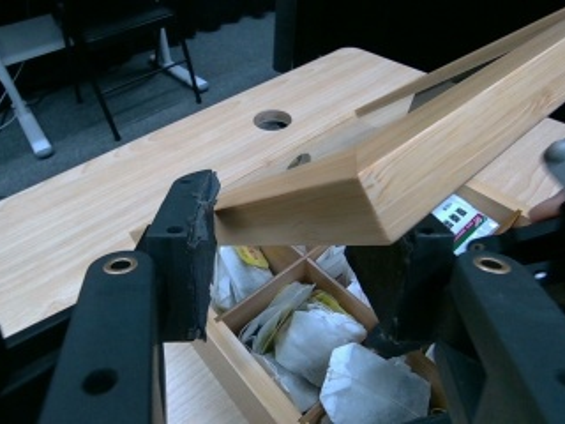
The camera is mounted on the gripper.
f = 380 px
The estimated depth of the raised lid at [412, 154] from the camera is 7.4 cm.
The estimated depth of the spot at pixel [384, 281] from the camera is 9.5 cm.
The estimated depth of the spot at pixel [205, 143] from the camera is 46.2 cm.
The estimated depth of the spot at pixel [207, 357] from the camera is 25.3 cm.
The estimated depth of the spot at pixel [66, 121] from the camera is 172.5 cm.
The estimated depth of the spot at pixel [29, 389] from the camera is 6.1 cm.
